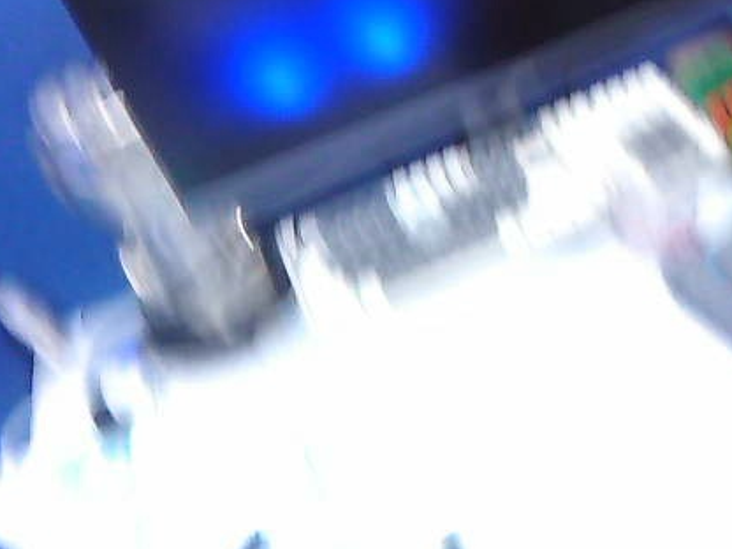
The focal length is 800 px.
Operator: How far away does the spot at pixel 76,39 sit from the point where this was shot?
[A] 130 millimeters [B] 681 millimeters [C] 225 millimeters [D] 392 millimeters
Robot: [B]
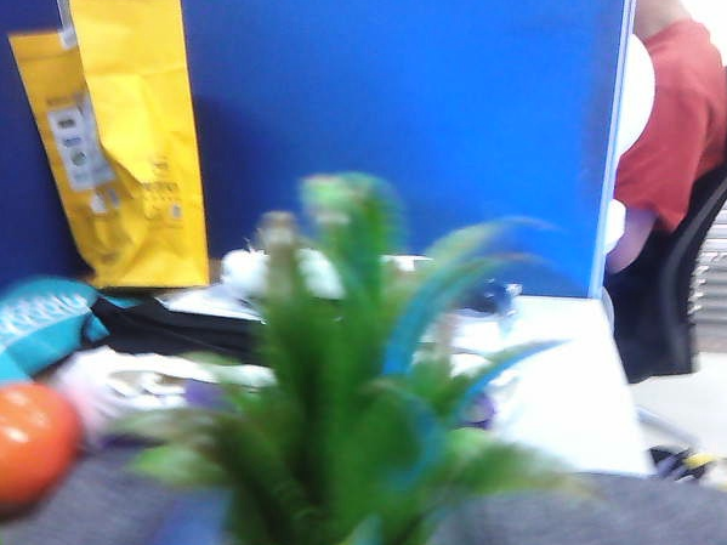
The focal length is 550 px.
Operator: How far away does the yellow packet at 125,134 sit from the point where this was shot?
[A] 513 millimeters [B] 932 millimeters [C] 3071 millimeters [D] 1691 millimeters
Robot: [A]
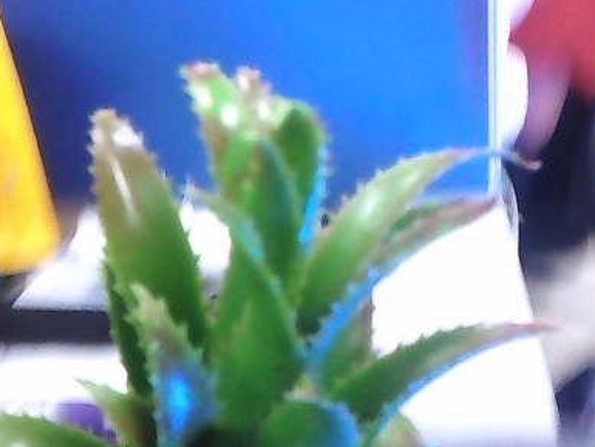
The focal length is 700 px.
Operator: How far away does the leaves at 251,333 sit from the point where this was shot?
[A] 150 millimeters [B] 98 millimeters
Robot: [B]
